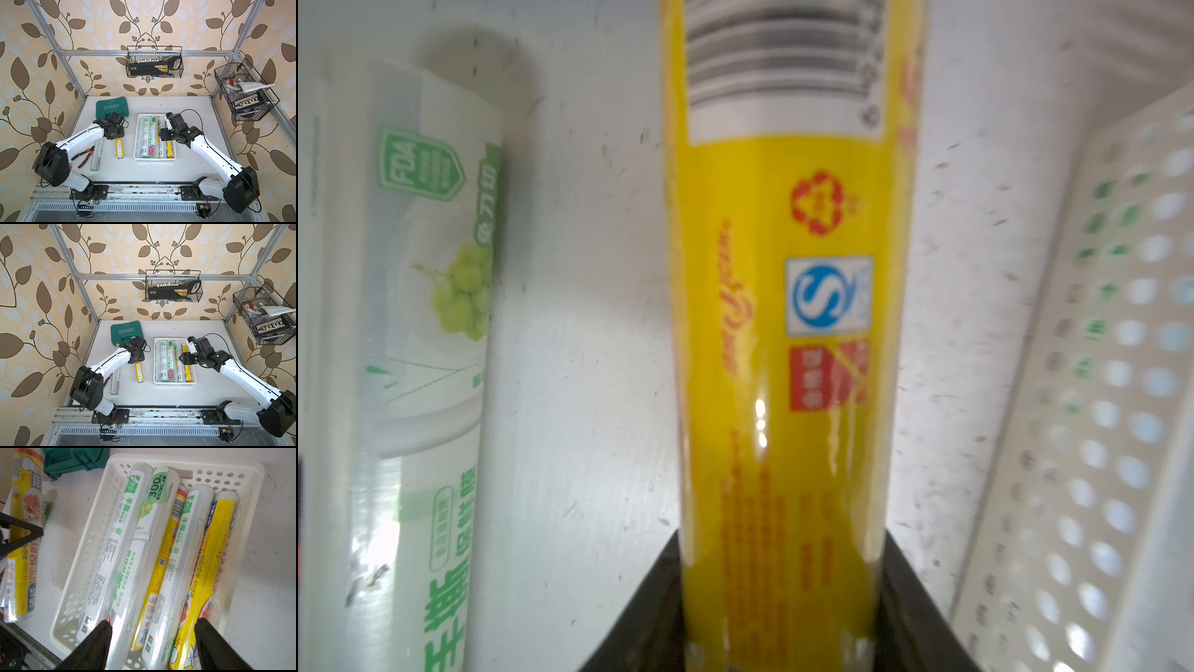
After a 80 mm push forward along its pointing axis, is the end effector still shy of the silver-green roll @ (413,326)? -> No.
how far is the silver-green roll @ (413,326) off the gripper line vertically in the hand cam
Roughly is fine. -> Up by 34 mm.
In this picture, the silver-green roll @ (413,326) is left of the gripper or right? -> Left.
